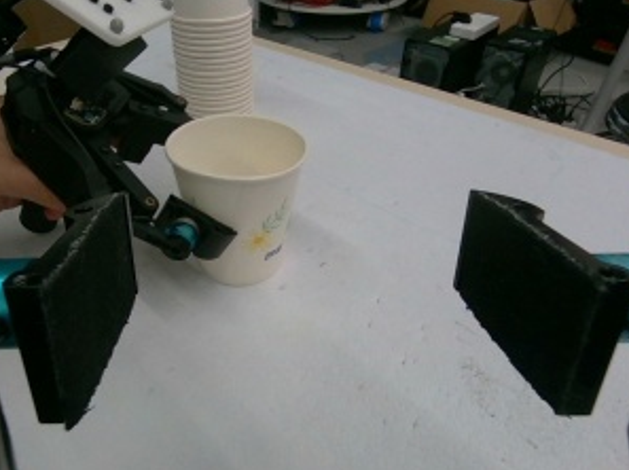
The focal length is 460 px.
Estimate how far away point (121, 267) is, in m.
0.10
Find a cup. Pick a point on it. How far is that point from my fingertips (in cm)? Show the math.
Where the fingertips would meet: at (296, 280), depth ≈ 11.2 cm
Cup: at (234, 153), depth ≈ 27.2 cm
Ahead = object depth - fingertip depth = 27.2 - 11.2 = 16.0 cm
Right of the fingertips ≈ -2.4 cm
Down from the fingertips ≈ -6.3 cm
Distance = sqrt(ahead^2 + right^2 + down^2) = sqrt(16.0^2 + (-2.4)^2 + (-6.3)^2) = 17.4 cm
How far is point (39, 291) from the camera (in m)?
0.07
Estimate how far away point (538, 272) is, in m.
0.09
